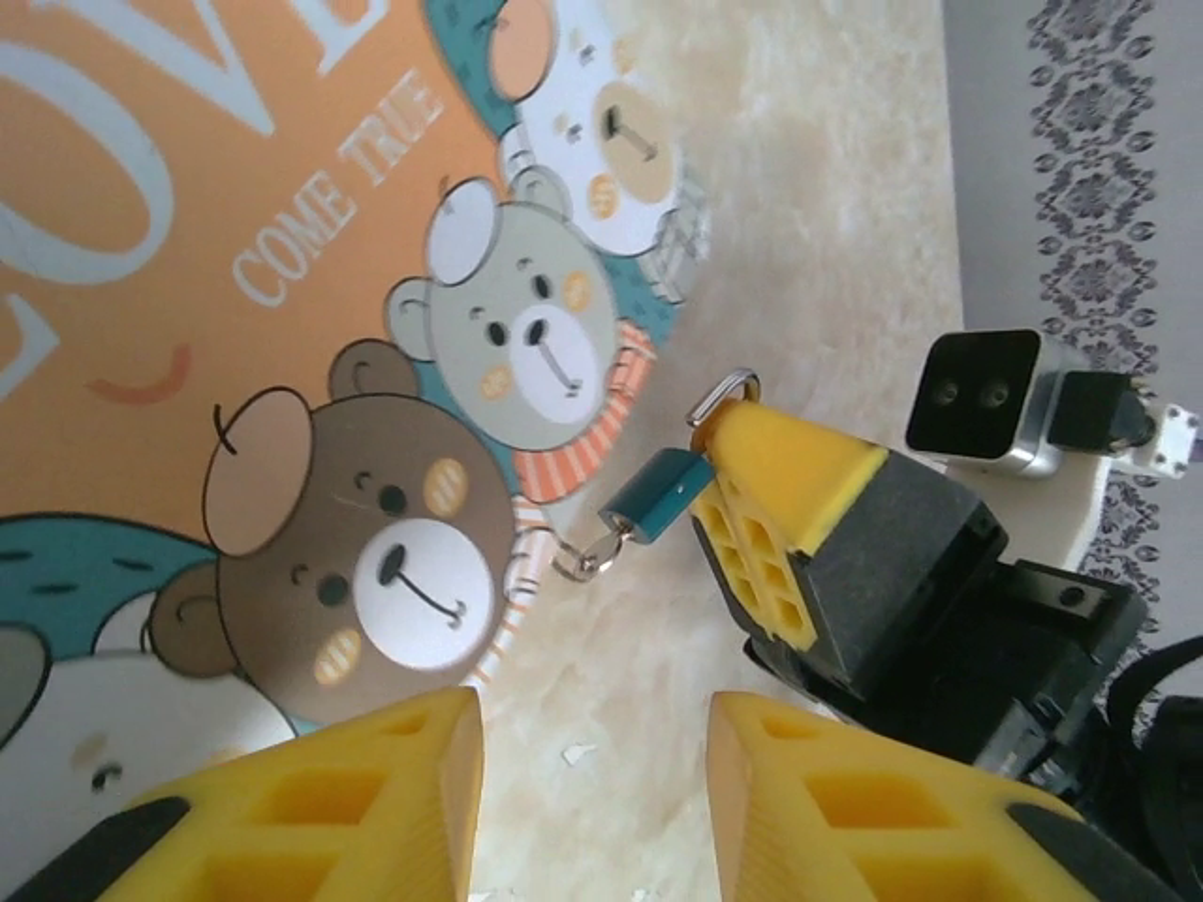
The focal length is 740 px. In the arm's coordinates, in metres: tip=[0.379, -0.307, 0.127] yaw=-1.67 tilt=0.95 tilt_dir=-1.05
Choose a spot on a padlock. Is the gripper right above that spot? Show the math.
Padlock: at (662, 495)
Going straight down, the gripper lands at: (431, 679)
Gap right in the picture: about 0.076 m
Gap up in the picture: about 0.028 m
Picture right, in the arm's axes = (cos(yaw), sin(yaw)) = (cos(-1.67), sin(-1.67)) = (-0.099, -0.995)
Picture up, in the arm's axes = (-sin(yaw), cos(yaw)) = (0.995, -0.099)
Move = gap right * picture right + gap up * picture up = 0.076 * (-0.099, -0.995) + 0.028 * (0.995, -0.099) = (0.020, -0.078) m
Goal = tip + move = (0.379, -0.307) + (0.020, -0.078) = (0.399, -0.385) m
Length of the move = sqrt(0.020^2 + (-0.078)^2) = 0.081 m
Lined up (within 0.02 m)? 0.081 >= 0.02, so no
